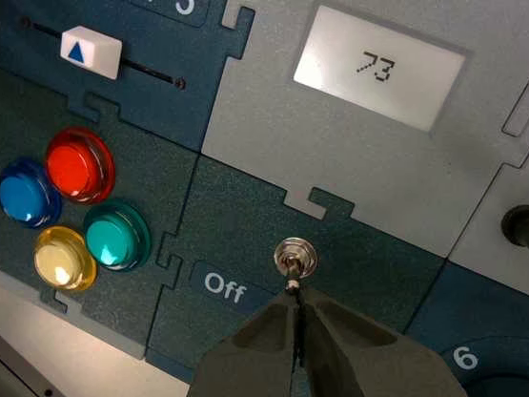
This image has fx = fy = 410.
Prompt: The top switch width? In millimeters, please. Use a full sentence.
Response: The top switch is approximately 16 millimeters in width.

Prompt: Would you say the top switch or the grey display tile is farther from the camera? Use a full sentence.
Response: Comparing how far the top switch and the grey display tile are from the camera, the farther is the top switch.

